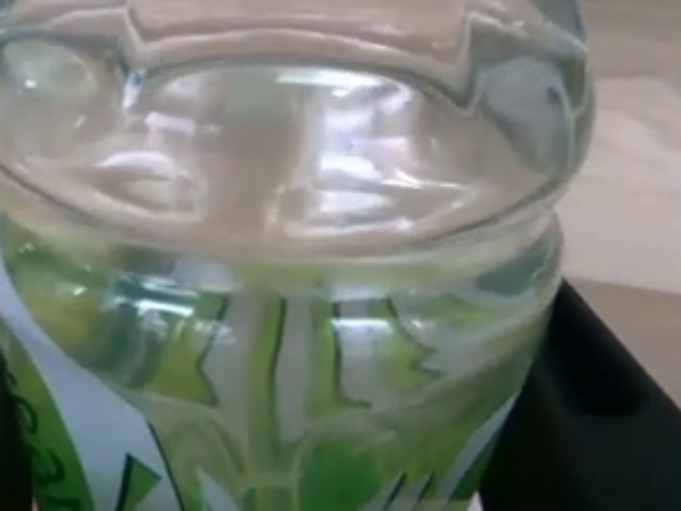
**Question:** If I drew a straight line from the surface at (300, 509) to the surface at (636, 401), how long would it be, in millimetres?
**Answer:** 38 mm.

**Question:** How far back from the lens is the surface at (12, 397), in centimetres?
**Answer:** 8.0 cm.

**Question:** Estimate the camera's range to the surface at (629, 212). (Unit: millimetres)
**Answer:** 378 mm.

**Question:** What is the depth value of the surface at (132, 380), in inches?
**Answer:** 2.8 in.

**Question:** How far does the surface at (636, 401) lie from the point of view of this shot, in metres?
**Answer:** 0.088 m.

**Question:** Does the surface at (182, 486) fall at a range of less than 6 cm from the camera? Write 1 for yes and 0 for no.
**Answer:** 0

